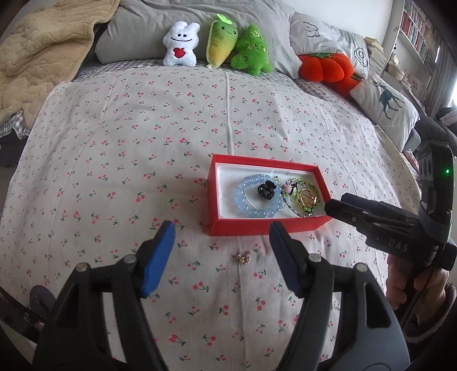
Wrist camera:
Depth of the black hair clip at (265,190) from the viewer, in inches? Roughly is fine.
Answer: about 9 in
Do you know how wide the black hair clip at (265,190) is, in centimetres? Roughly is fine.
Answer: about 2 cm
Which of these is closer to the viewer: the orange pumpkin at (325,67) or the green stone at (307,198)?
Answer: the green stone
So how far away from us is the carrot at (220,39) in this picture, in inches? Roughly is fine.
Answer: about 17 in
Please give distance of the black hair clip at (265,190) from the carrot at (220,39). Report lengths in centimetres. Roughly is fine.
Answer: about 53 cm
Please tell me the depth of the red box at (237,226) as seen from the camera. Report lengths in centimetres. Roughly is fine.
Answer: about 19 cm
